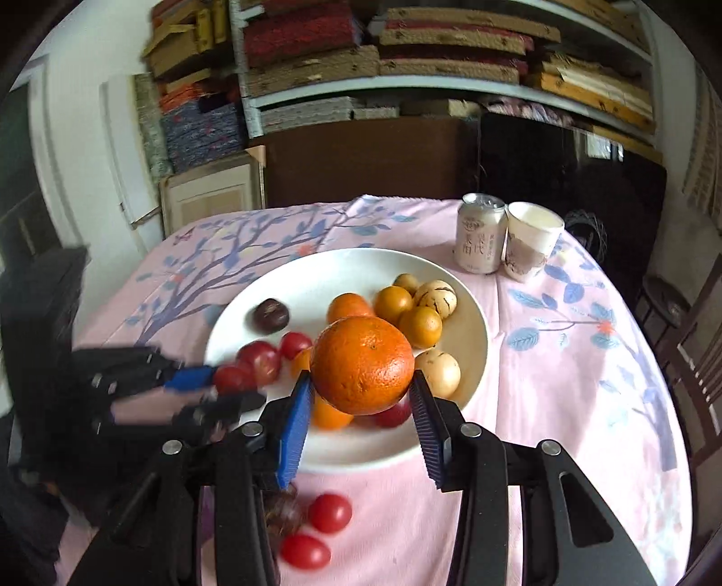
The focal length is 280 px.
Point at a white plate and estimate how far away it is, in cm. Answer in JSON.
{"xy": [307, 283], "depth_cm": 32.8}
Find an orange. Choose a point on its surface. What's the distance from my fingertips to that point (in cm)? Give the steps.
Where the fingertips would meet: at (365, 384), depth ~ 12.9 cm
Orange: at (362, 361), depth ~ 10.5 cm
Forward = object depth - fingertip depth = 10.5 - 12.9 = -2.4 cm
Right of the fingertips ~ -0.1 cm
Down from the fingertips ~ -1.6 cm
Straight-line distance = sqrt(forward**2 + right**2 + down**2) = sqrt((-2.4)**2 + (-0.1)**2 + (-1.6)**2) = 2.9 cm
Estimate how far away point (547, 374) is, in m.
0.209
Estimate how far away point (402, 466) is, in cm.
17.7
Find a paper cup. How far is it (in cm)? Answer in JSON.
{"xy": [535, 228], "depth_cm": 25.5}
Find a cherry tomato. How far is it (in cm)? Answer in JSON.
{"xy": [329, 513], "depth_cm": 13.6}
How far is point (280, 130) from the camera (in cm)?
98.4
